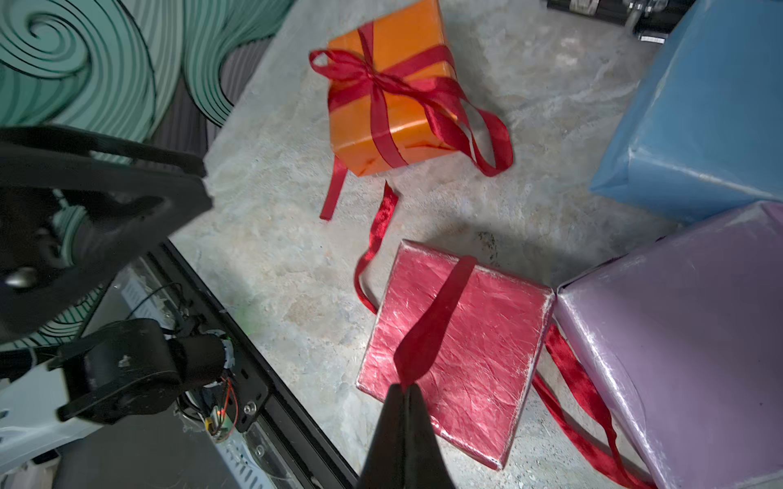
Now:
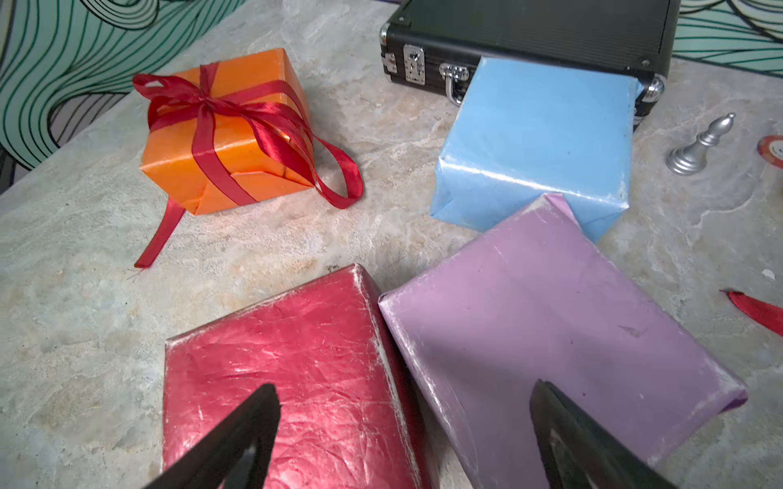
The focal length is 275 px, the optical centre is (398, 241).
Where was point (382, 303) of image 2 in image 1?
[562, 296]
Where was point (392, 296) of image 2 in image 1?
[572, 291]
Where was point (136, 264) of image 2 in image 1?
[320, 216]
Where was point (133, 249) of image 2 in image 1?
[314, 202]
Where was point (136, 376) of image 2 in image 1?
[341, 301]
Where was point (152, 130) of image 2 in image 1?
[331, 109]
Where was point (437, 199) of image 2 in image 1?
[606, 179]
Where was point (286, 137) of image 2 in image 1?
[454, 117]
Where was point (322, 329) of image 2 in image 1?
[508, 308]
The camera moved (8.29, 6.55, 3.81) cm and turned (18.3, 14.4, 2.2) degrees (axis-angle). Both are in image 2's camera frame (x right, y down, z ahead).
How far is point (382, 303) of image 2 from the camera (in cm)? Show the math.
In image 1: (562, 296)
Lens distortion: small
Corrected for the turn = (562, 296) rotated by (-18.3, -14.4, -2.2) degrees = (495, 379)
Disparity in x = 495 − 382 = 113 px
Pixels from centre = 495 − 398 = 97 px
Depth = (focal length × move right − pixels from centre × move ahead) / disparity = (275 × 8.29 − 97 × 3.81) / 113 = (2279.75 − 369.57) / 113 = 1910.18 / 113 = 16.9 cm
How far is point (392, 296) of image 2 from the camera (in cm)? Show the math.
In image 1: (572, 291)
Lens distortion: small
Corrected for the turn = (572, 291) rotated by (-18.3, -14.4, -2.2) degrees = (503, 373)
Disparity in x = 503 − 392 = 111 px
Pixels from centre = 503 − 398 = 105 px
Depth = (focal length × move right − pixels from centre × move ahead) / disparity = (275 × 8.29 − 105 × 3.81) / 111 = (2279.75 − 400.05) / 111 = 1879.7 / 111 = 16.9 cm
